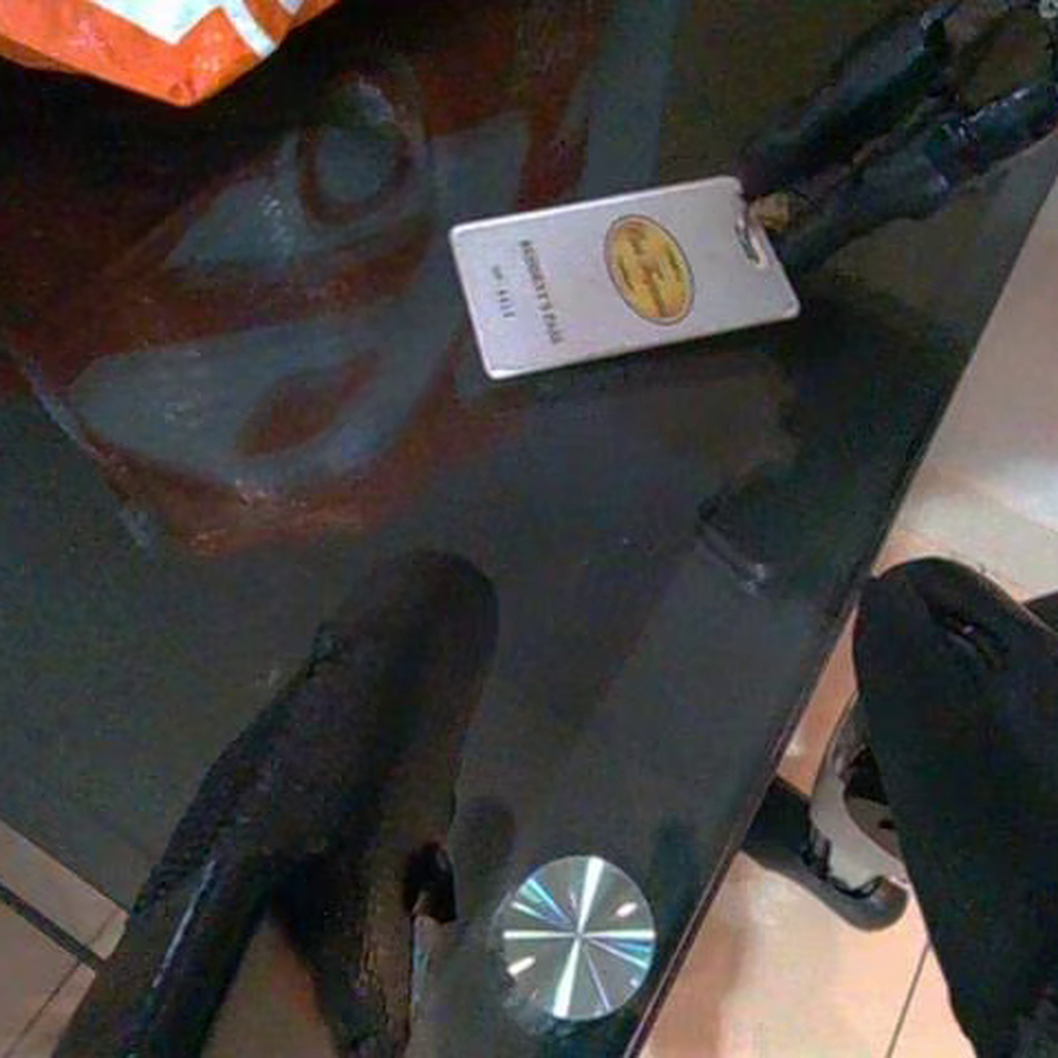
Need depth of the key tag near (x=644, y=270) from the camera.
The camera is 24.9cm from the key tag near (x=644, y=270).

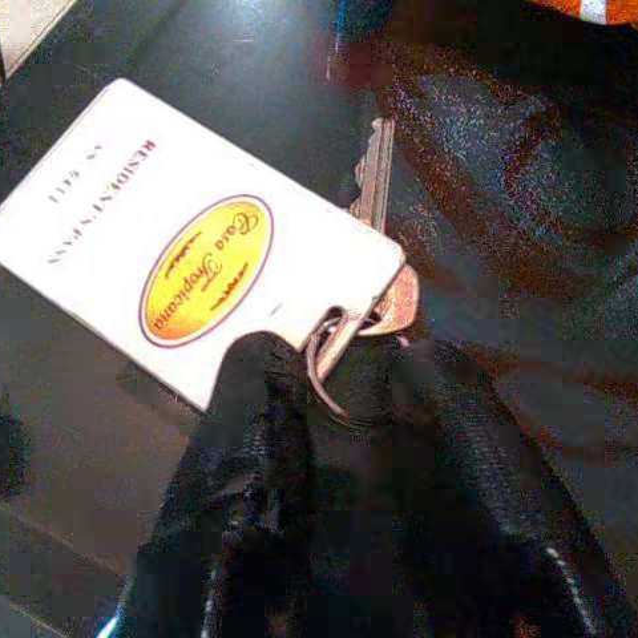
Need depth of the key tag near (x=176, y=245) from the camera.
The camera is 11.8cm from the key tag near (x=176, y=245).

